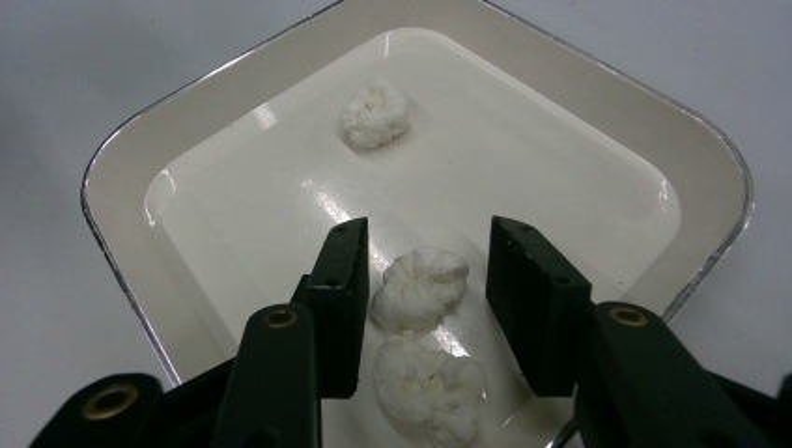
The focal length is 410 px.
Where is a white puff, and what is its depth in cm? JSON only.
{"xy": [374, 122], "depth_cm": 12.9}
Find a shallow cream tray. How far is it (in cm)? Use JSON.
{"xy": [546, 144], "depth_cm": 13.5}
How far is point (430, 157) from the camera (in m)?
0.14
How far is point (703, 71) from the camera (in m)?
0.15
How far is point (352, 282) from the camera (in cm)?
7.4
